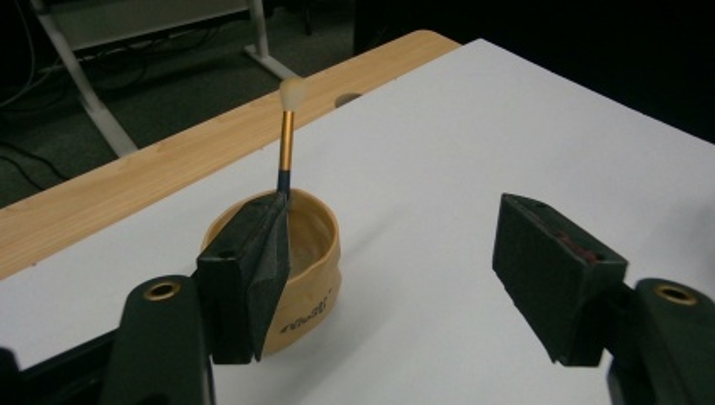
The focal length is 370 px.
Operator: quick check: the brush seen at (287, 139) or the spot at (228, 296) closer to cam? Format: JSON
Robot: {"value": "spot at (228, 296)"}
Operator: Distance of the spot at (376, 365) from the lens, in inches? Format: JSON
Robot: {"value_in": 9.5}
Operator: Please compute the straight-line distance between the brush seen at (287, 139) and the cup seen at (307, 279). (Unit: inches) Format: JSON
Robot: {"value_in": 3.4}
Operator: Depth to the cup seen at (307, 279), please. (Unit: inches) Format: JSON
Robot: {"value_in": 7.8}
